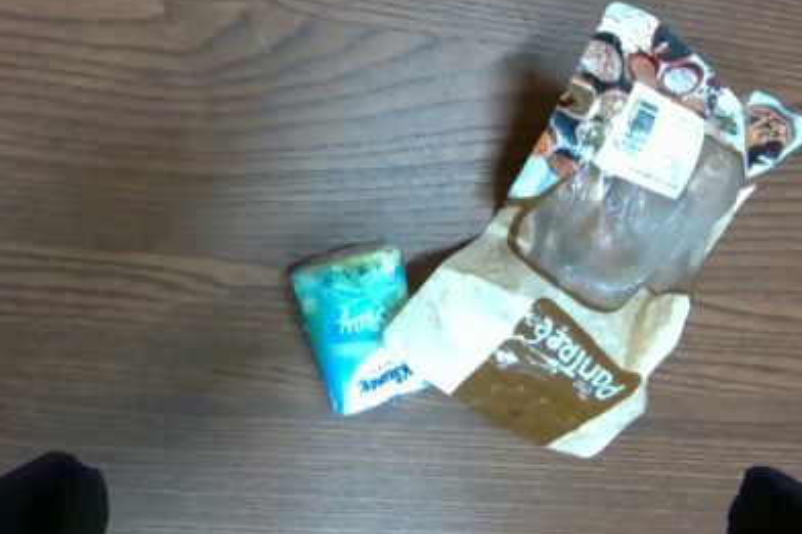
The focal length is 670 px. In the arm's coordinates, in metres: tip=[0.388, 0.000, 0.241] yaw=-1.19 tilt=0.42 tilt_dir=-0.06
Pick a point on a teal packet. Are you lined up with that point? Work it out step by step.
Teal packet: pixel (348, 281)
Spot straight below the gripper: (322, 298)
Gap right in the picture ≈ 0.012 m
Gap up in the picture ≈ 0.008 m
Picture right, in the arm's axes = (cos(yaw), sin(yaw)) = (cos(-1.19), sin(-1.19)) = (0.372, -0.928)
Picture up, in the arm's axes = (-sin(yaw), cos(yaw)) = (0.928, 0.372)
Move = gap right * picture right + gap up * picture up = 0.012 * (0.372, -0.928) + 0.008 * (0.928, 0.372) = (0.012, -0.008) m
Goal = tip + move = (0.388, 0.000) + (0.012, -0.008) = (0.400, -0.008) m
Length of the move = sqrt(0.012^2 + (-0.008)^2) = 0.014 m
Lined up (within 0.02 m)? 0.014 < 0.02, so yes
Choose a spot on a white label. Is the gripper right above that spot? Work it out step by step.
White label: pixel (647, 154)
Spot straight below the gripper: (322, 298)
Gap right in the picture ≈ 0.142 m
Gap up in the picture ≈ 0.067 m
Picture right, in the arm's axes = (cos(yaw), sin(yaw)) = (cos(-1.19), sin(-1.19)) = (0.372, -0.928)
Picture up, in the arm's axes = (-sin(yaw), cos(yaw)) = (0.928, 0.372)
Move = gap right * picture right + gap up * picture up = 0.142 * (0.372, -0.928) + 0.067 * (0.928, 0.372) = (0.115, -0.107) m
Goal = tip + move = (0.388, 0.000) + (0.115, -0.107) = (0.503, -0.107) m
Length of the move = sqrt(0.115^2 + (-0.107)^2) = 0.157 m
Lined up (within 0.02 m)? 0.157 >= 0.02, so no
